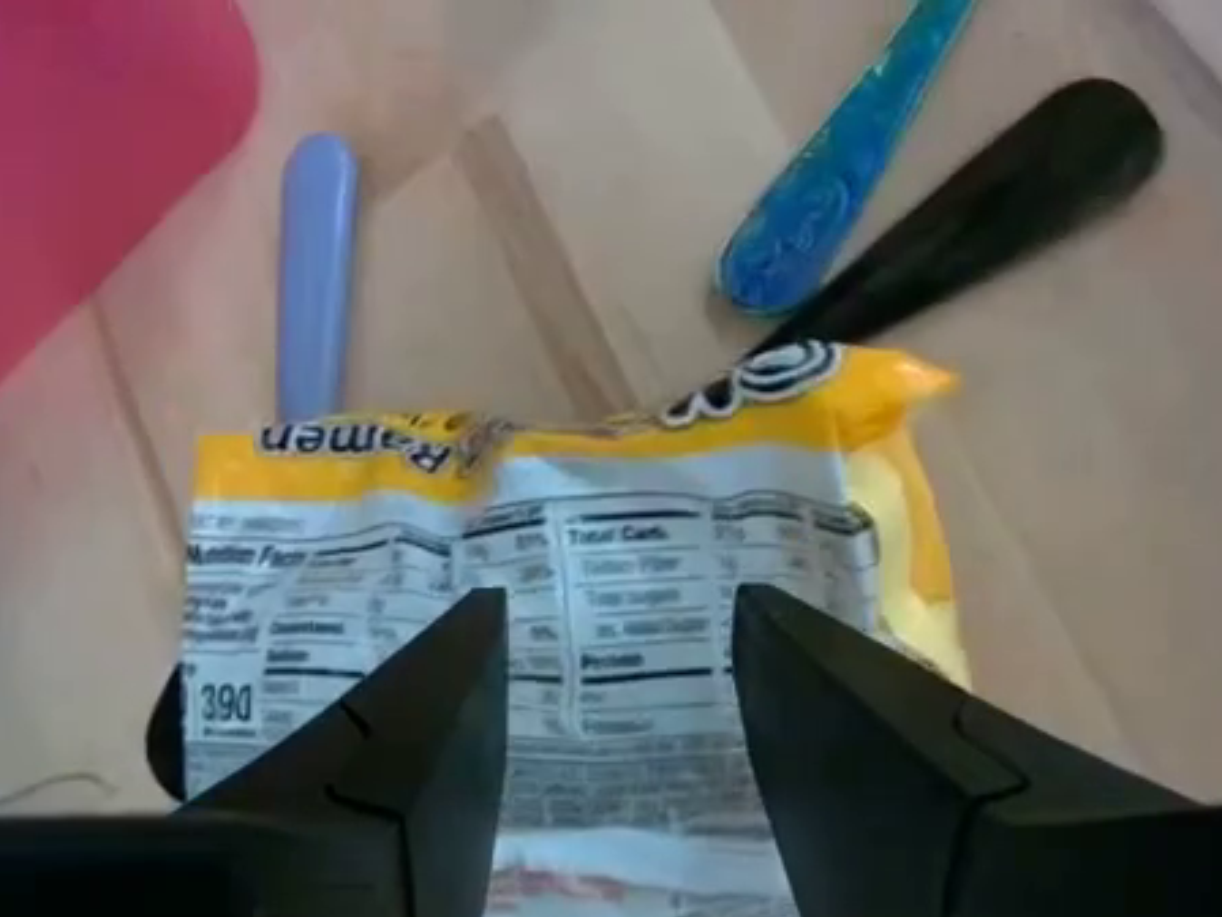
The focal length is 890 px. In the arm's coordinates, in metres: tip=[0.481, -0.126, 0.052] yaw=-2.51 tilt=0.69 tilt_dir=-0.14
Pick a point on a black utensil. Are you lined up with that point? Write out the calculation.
Black utensil: at (967, 202)
Where the gripper would land, going straight down: (696, 628)
Gap right in the image ≈ 0.035 m
Gap up in the image ≈ 0.068 m
Image right, in the arm's axes = (cos(yaw), sin(yaw)) = (cos(-2.51), sin(-2.51)) = (-0.807, -0.590)
Image up, in the arm's axes = (-sin(yaw), cos(yaw)) = (0.590, -0.807)
Move = gap right × image right + gap up × image up = 0.035 × (-0.807, -0.590) + 0.068 × (0.590, -0.807) = (0.012, -0.076) m
New position = tip + move = (0.481, -0.126) + (0.012, -0.076) = (0.493, -0.202) m
Length of the move = √(0.012² + (-0.076)²) = 0.077 m
Lined up (within 0.02 m)? 0.077 ≥ 0.02, so no
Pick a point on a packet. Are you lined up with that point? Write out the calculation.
Packet: at (559, 640)
Where the gripper would land, going straight down: (696, 628)
Gap right in the image ≈ -0.018 m
Gap up in the image ≈ -0.001 m
Image right, in the arm's axes = (cos(yaw), sin(yaw)) = (cos(-2.51), sin(-2.51)) = (-0.807, -0.590)
Image up, in the arm's axes = (-sin(yaw), cos(yaw)) = (0.590, -0.807)
Move = gap right × image right + gap up × image up = -0.018 × (-0.807, -0.590) + (-0.001) × (0.590, -0.807) = (0.014, 0.011) m
New position = tip + move = (0.481, -0.126) + (0.014, 0.011) = (0.495, -0.115) m
Length of the move = √(0.014² + 0.011²) = 0.018 m
Lined up (within 0.02 m)? 0.018 < 0.02, so yes
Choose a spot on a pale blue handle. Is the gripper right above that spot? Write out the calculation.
Pale blue handle: at (314, 273)
Where the gripper would land, going straight down: (696, 628)
Gap right in the image ≈ -0.097 m
Gap up in the image ≈ 0.074 m
Image right, in the arm's axes = (cos(yaw), sin(yaw)) = (cos(-2.51), sin(-2.51)) = (-0.807, -0.590)
Image up, in the arm's axes = (-sin(yaw), cos(yaw)) = (0.590, -0.807)
Move = gap right × image right + gap up × image up = -0.097 × (-0.807, -0.590) + 0.074 × (0.590, -0.807) = (0.122, -0.002) m
New position = tip + move = (0.481, -0.126) + (0.122, -0.002) = (0.603, -0.128) m
Length of the move = √(0.122² + (-0.002)²) = 0.122 m
Lined up (within 0.02 m)? 0.122 ≥ 0.02, so no
